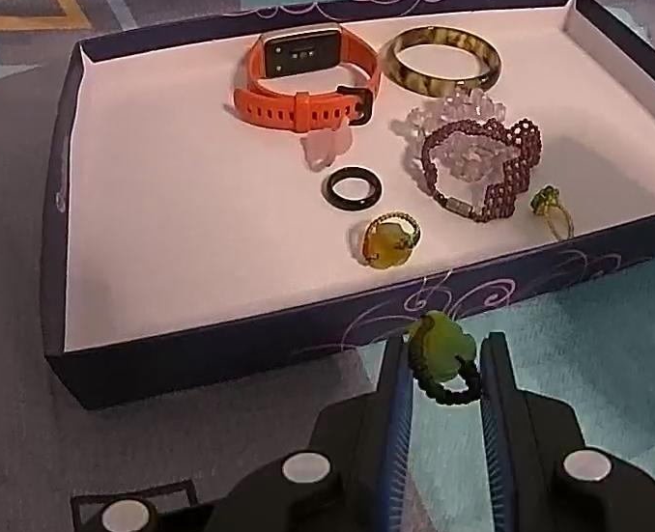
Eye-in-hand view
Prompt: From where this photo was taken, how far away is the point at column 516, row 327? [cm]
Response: Around 19.9 cm.

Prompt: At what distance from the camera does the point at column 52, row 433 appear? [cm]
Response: Around 17.4 cm.

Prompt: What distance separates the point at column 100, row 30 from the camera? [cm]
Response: Around 34.2 cm.

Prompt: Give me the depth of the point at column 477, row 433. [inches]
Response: Around 6.9 in.

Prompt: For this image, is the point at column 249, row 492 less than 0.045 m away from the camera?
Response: No.

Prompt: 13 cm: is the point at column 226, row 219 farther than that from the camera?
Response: Yes.

